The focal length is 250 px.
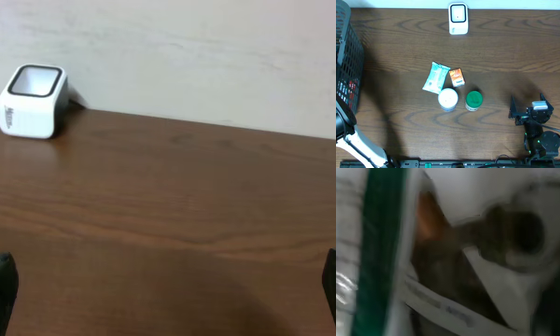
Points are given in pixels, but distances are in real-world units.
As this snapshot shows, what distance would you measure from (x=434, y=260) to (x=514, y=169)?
0.044 m

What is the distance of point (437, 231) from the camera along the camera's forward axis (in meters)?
0.098

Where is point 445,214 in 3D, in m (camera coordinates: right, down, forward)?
(-0.001, -0.014, 0.096)

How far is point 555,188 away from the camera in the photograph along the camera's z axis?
0.290ft

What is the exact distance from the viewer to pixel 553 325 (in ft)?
0.316

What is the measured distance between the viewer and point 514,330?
99mm

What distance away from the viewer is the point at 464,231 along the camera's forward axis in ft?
0.315

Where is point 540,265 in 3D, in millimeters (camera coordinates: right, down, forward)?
(34, 5, 93)

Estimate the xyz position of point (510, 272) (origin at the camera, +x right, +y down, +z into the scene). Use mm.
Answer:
(23, 8, 95)

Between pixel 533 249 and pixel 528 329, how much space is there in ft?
0.103

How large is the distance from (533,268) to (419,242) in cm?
4.4

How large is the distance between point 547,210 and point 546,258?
0.017m

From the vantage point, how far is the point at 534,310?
9.7 cm

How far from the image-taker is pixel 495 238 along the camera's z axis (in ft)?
0.309

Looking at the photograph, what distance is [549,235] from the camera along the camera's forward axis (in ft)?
0.299

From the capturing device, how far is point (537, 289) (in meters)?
0.095
